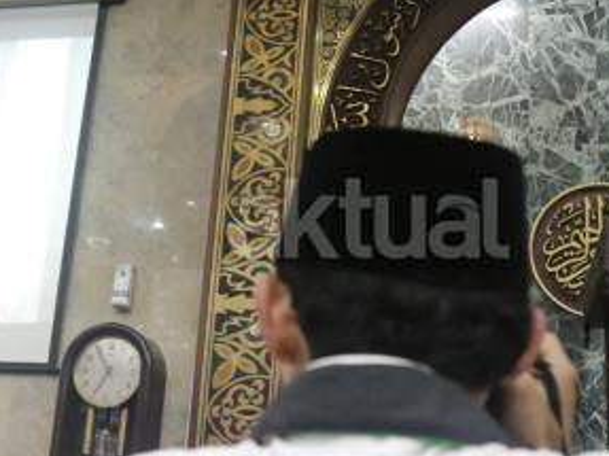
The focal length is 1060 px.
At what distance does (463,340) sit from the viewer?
1.02 metres

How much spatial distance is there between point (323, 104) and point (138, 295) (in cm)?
108

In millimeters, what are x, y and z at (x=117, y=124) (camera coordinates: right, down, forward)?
(-808, -452, 4672)

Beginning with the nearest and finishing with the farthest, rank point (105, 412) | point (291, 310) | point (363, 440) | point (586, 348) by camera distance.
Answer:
1. point (363, 440)
2. point (291, 310)
3. point (105, 412)
4. point (586, 348)

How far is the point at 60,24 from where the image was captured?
4876 millimetres

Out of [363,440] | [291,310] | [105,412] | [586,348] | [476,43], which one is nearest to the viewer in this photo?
[363,440]

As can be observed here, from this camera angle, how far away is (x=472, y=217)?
3.57 ft

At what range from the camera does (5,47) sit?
4904 millimetres

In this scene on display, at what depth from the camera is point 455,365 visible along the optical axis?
1016 millimetres

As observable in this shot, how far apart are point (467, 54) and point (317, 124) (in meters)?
3.11

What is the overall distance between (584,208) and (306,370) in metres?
5.84

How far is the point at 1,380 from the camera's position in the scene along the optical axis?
443 cm

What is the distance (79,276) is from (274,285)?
3.46 m

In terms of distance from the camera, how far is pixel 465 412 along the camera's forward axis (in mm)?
930

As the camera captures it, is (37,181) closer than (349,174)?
No

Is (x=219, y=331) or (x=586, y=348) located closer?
(x=219, y=331)

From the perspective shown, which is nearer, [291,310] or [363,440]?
[363,440]

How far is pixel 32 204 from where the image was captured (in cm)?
465

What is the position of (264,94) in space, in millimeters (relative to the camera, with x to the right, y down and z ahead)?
(-166, -556, 4430)

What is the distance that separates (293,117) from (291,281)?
3.31 meters

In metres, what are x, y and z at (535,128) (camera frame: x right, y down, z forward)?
(1.51, -0.65, 6.88)

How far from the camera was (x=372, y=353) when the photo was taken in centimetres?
101

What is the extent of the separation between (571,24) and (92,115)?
3.73 metres
